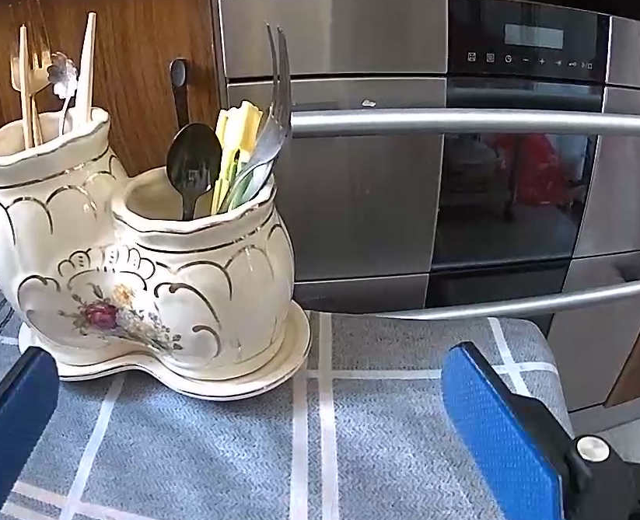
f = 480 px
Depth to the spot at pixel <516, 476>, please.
7.8 centimeters from the camera.
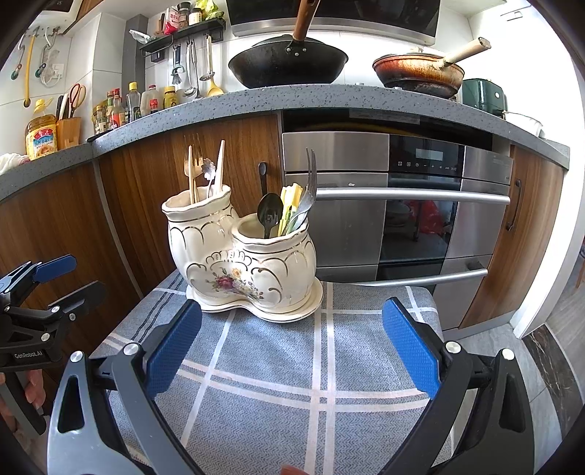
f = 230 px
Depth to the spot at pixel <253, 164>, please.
39.9 centimeters from the camera.
